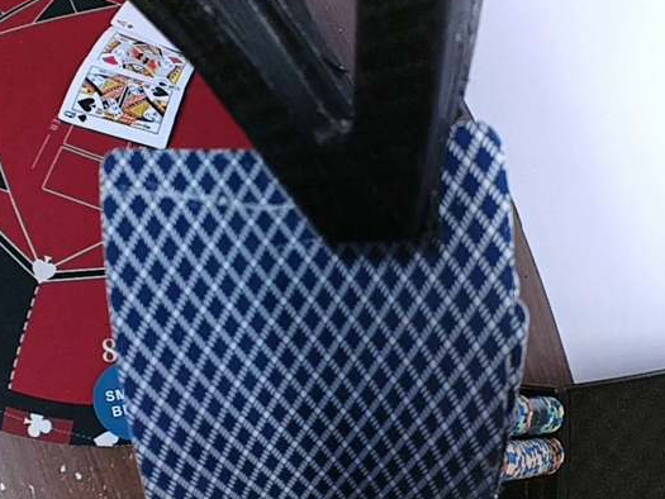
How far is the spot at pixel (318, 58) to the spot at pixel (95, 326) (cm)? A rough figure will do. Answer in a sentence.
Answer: The segment joining the spot at pixel (318, 58) and the spot at pixel (95, 326) has a length of 23 cm.
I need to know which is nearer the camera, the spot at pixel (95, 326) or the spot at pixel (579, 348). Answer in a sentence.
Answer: Of the spot at pixel (95, 326) and the spot at pixel (579, 348), nearest the camera position is the spot at pixel (95, 326).
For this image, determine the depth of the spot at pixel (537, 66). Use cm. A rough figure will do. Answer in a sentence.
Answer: In camera coordinates, the spot at pixel (537, 66) has a depth of 48 cm.
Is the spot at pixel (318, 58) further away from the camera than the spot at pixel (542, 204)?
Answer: no
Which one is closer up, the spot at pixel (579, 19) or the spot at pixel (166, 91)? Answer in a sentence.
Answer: Between the spot at pixel (579, 19) and the spot at pixel (166, 91), the one more in the foreground is the spot at pixel (166, 91).
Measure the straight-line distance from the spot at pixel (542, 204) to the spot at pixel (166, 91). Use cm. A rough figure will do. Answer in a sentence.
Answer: The actual distance between the spot at pixel (542, 204) and the spot at pixel (166, 91) is close to 46 cm.
